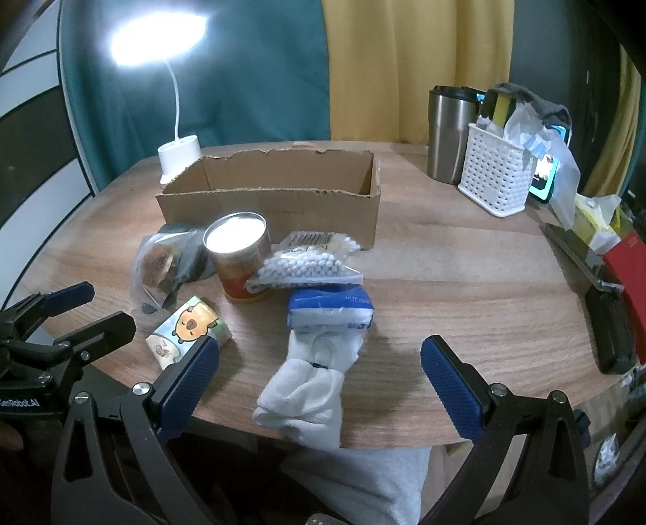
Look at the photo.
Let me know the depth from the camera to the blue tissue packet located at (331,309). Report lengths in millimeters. 153
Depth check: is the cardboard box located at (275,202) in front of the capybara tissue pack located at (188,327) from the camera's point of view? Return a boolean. false
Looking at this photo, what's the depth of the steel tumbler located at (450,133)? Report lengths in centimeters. 31.1
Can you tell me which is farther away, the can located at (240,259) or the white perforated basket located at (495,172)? white perforated basket
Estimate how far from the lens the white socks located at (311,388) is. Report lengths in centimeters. 13.3
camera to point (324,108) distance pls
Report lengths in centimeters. 49.4
